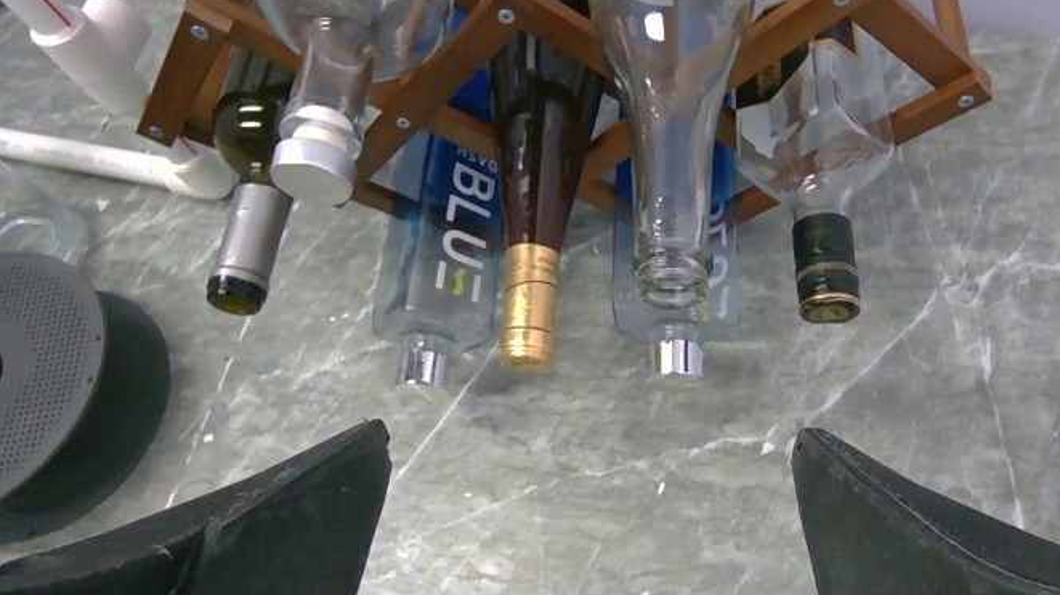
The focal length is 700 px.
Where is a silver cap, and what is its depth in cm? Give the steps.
Location: (674, 353)
Edge pixels: (650, 360), (701, 360)
Apparent span = 701 - 650 = 51 px
True span: about 3.0 cm
Depth = focal length * true span / apparent span = 700 * 3.0 / 51 = 41.2 cm
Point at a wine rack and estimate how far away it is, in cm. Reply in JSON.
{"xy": [183, 97], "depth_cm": 38.4}
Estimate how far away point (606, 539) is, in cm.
44.7
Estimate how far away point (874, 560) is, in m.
0.100
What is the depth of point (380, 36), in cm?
31.9
